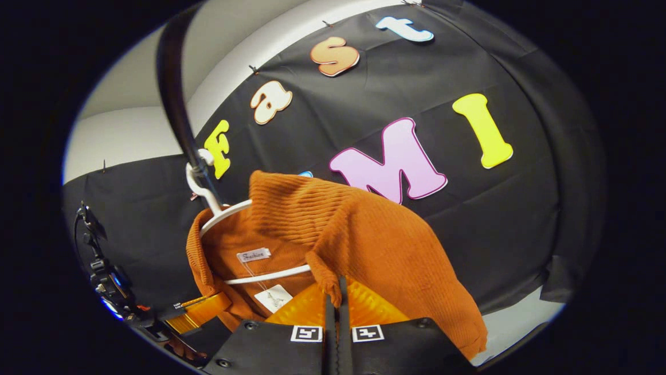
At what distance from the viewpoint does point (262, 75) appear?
75.2 centimetres

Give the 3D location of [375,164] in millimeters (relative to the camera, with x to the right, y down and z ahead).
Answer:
(146, -91, 614)

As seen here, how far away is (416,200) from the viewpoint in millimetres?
579

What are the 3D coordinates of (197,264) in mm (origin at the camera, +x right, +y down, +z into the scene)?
(-173, 109, 165)

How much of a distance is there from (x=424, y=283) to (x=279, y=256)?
0.145 m

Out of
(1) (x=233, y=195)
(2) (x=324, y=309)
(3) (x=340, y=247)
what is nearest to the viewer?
(2) (x=324, y=309)

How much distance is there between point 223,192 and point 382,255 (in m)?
1.065

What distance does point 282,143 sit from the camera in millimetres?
758

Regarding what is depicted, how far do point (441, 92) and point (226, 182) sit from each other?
3.738ft

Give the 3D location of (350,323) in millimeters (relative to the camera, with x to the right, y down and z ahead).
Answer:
(9, 81, 71)

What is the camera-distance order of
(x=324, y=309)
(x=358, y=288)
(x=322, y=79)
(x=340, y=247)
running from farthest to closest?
1. (x=322, y=79)
2. (x=340, y=247)
3. (x=358, y=288)
4. (x=324, y=309)

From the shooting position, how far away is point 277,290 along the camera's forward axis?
0.587 ft

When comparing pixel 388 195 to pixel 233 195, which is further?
pixel 233 195

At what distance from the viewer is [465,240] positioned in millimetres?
531

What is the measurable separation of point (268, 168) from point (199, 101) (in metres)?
1.167

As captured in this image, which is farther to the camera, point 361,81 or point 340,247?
point 361,81

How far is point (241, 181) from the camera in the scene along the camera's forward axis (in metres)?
0.877

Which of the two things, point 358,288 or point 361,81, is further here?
point 361,81

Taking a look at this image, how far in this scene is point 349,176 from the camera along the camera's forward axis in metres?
0.656

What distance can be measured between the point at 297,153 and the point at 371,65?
52.8 centimetres

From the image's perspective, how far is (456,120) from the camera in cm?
48.8

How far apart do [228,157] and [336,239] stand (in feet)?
3.223

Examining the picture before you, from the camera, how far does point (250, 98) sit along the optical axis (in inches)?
31.15
